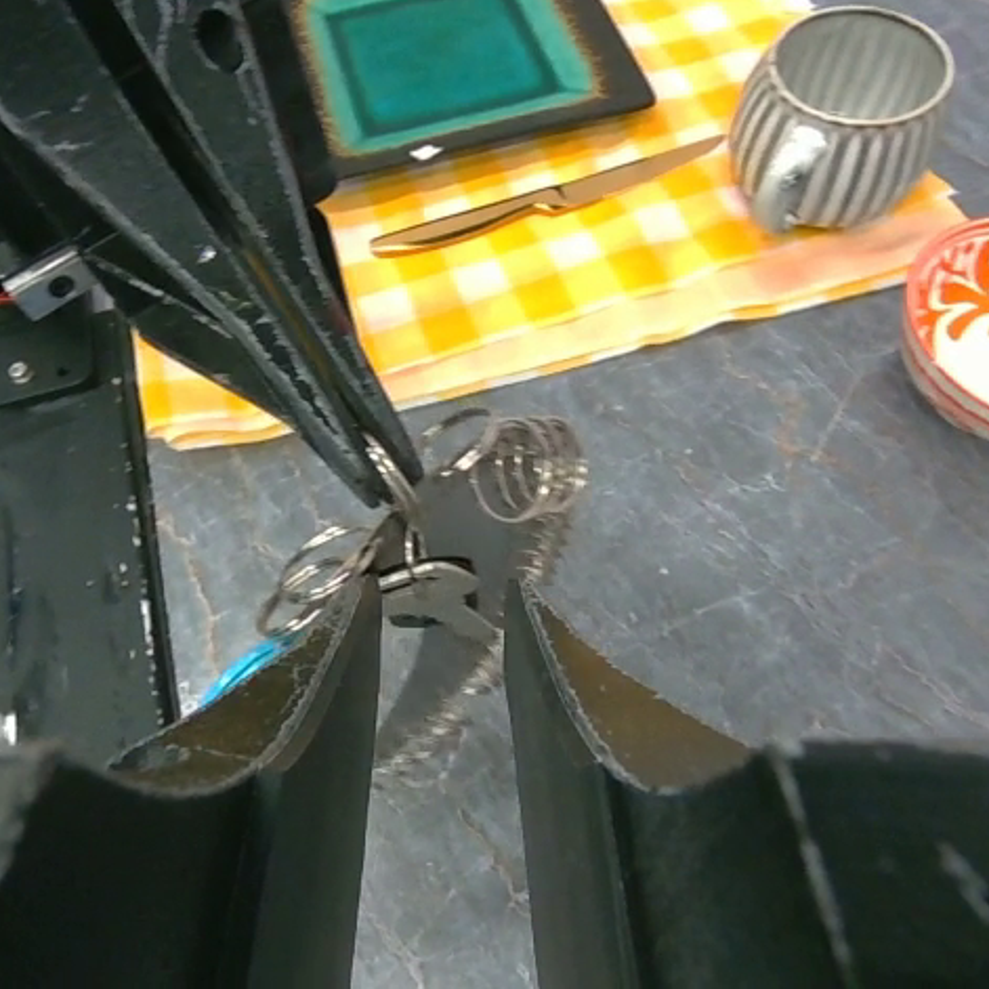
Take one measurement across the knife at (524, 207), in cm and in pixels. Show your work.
True size ~ 19.9 cm
Endpoints: (375, 252), (707, 154)
Apparent size = sqrt((707 - 375)**2 + (252 - 154)**2) = 346 px
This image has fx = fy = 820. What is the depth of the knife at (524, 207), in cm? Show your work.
Depth = focal length * true size / apparent size = 820 * 19.9 / 346 = 47.2 cm
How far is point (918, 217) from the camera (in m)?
0.438
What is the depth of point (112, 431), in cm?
40.9
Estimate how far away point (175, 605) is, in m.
0.368
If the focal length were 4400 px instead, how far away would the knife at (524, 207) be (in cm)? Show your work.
Depth = focal length * true size / apparent size = 4400 * 19.9 / 346 = 253.1 cm
